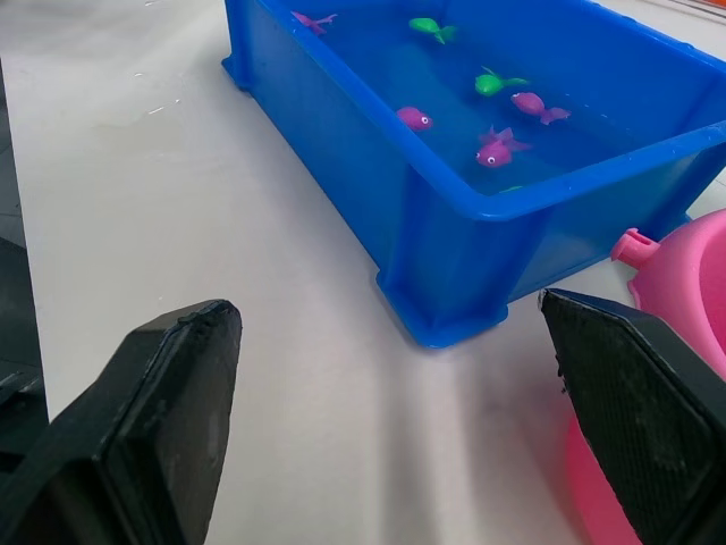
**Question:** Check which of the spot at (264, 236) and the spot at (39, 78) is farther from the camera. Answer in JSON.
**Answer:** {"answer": "spot at (39, 78)"}

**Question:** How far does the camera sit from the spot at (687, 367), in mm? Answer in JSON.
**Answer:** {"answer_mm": 62}

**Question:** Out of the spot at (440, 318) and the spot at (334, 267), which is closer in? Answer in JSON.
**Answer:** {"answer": "spot at (440, 318)"}

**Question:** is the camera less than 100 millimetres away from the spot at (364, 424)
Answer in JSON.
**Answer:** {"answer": false}

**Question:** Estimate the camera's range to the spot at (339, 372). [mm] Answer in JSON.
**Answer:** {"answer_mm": 191}

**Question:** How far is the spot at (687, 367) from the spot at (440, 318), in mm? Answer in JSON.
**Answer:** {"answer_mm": 122}

